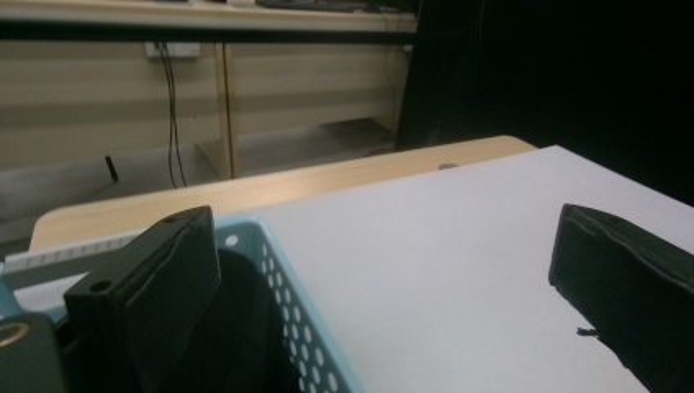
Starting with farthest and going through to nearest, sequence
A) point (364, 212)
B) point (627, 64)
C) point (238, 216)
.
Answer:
1. point (627, 64)
2. point (364, 212)
3. point (238, 216)

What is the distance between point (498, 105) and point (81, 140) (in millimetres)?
1488

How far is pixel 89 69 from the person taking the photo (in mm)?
1093

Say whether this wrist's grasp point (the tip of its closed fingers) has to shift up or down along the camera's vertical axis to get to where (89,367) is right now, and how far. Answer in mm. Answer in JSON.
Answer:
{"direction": "down", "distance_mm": 20}

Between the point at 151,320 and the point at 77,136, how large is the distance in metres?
1.42

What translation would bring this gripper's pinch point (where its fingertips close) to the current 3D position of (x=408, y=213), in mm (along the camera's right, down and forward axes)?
(64, 13, 314)

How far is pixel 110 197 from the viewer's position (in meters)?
1.45

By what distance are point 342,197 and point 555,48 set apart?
1.02 meters

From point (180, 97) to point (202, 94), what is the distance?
0.08 meters

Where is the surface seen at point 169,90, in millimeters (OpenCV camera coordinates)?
(-627, -373, 1246)

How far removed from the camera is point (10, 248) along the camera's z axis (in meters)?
1.18

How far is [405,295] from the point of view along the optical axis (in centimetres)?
31.9

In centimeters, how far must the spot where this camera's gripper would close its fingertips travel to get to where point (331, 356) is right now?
9.1

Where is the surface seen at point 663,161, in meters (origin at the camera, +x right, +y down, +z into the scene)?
(0.749, -0.084, 0.834)

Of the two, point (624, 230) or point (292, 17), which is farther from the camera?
point (292, 17)

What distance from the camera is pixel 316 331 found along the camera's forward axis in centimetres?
18.3

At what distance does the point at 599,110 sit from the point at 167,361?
119.1 cm

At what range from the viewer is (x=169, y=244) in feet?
0.24

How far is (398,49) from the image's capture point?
1.70 metres

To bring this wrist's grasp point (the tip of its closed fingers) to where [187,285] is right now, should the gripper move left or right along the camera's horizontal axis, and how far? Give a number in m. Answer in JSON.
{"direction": "left", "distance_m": 0.045}

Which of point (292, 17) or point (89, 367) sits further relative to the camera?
point (292, 17)

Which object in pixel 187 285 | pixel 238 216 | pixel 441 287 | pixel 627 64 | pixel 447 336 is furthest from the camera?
pixel 627 64

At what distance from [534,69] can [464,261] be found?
1064mm

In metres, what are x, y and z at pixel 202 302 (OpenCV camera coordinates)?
(-0.034, 0.025, 0.084)

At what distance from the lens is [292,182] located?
1.620 feet

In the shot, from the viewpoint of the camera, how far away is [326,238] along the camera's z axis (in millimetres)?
372

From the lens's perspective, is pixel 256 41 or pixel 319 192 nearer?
pixel 319 192
